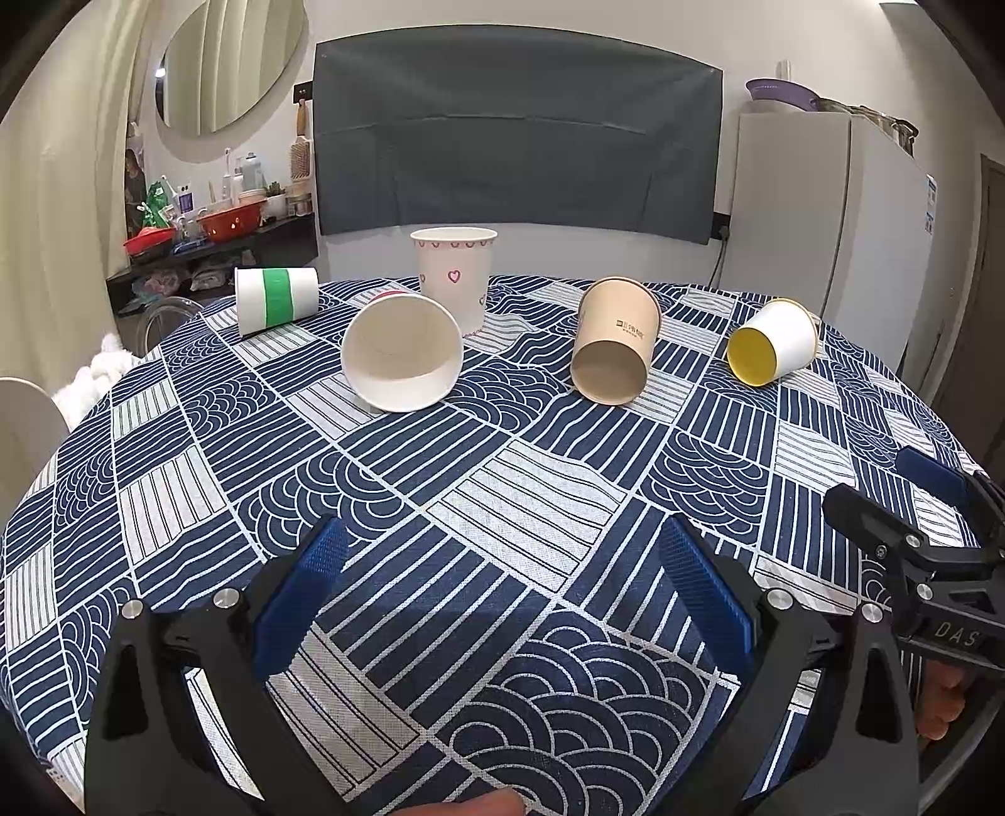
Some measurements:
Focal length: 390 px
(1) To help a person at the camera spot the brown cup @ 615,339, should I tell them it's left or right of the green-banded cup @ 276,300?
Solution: right
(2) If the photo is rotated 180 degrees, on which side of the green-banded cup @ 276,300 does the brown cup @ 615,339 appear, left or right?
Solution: left
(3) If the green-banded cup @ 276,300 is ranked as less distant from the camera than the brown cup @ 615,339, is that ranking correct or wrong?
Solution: wrong
